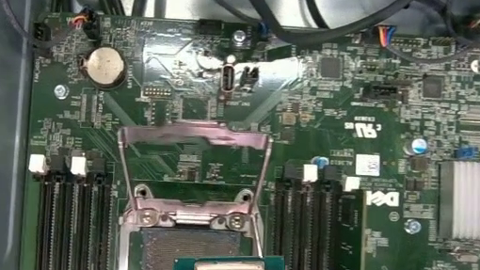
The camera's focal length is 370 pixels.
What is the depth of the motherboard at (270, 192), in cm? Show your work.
True size ~ 22.9 cm
Edges: (24, 192), (441, 192)
Size in pixels = 441 - 24 = 417 px
Depth = focal length * true size / size in pixels = 370 * 22.9 / 417 = 20.3 cm
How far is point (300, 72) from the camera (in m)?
0.207
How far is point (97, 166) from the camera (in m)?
0.183
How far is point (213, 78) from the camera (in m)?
0.205
